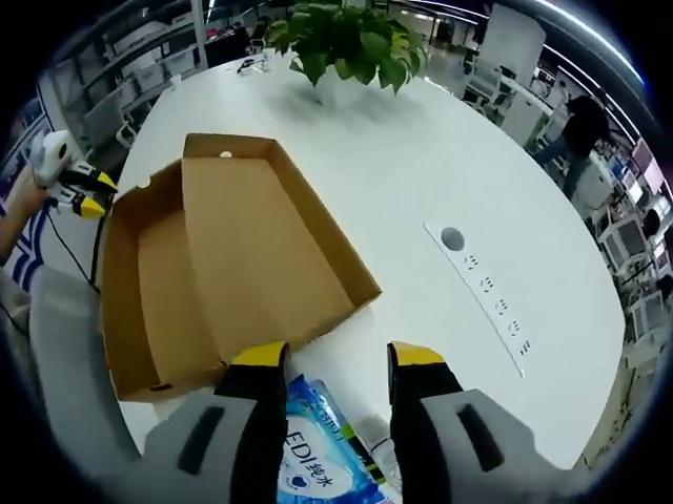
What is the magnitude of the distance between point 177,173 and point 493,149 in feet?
2.379

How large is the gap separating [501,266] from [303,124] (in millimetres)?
484

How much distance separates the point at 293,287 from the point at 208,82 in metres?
1.147

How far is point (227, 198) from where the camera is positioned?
25.0 centimetres

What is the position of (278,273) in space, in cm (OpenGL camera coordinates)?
(-6.1, -2.6, -22.1)

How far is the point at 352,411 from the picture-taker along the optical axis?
191mm

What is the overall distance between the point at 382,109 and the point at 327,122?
0.559ft

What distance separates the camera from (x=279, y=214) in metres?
0.279

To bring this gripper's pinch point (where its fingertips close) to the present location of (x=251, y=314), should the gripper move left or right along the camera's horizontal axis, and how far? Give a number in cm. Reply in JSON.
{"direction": "left", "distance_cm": 8.5}

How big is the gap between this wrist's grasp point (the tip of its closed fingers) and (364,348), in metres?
0.116

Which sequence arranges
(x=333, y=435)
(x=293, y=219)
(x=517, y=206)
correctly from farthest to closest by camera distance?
(x=517, y=206) > (x=293, y=219) > (x=333, y=435)

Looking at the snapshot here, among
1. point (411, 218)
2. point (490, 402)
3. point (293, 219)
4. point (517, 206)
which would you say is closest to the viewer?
point (490, 402)

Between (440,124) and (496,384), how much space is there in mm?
597

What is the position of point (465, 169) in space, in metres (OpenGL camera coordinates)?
(0.271, 0.167, -0.392)

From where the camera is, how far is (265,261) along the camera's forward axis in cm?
22.2

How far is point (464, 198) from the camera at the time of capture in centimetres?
34.7

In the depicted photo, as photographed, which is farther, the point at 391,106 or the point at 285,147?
the point at 391,106

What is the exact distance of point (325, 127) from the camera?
1.426ft

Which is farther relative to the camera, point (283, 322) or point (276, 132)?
point (276, 132)

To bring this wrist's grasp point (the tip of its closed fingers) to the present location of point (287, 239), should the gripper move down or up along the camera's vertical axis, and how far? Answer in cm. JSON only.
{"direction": "up", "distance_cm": 6.5}

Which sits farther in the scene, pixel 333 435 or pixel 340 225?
pixel 340 225

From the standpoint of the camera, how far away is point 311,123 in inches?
17.47

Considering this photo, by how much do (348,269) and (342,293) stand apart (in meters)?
0.028

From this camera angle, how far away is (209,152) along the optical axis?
0.912 ft

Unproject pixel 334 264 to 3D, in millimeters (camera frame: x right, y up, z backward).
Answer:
(-3, -18, -258)

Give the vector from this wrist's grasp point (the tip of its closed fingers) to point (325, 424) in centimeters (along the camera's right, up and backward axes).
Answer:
(-2.2, -10.5, -2.6)

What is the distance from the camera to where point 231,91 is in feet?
1.934
